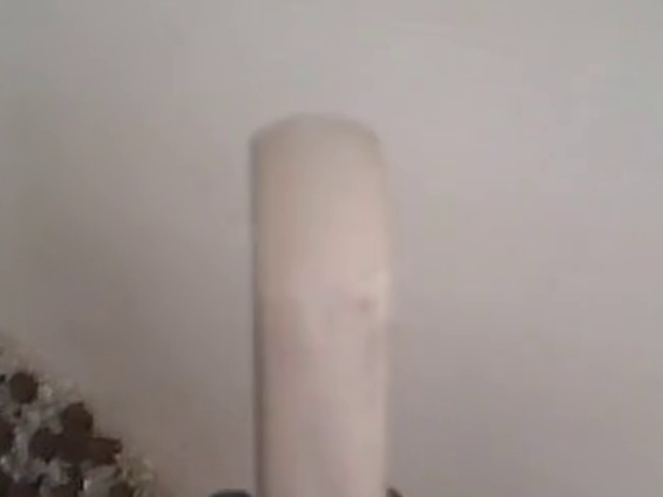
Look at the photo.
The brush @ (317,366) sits 70 mm from the camera.
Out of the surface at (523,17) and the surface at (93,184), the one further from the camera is the surface at (93,184).
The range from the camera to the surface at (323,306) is 69 mm.
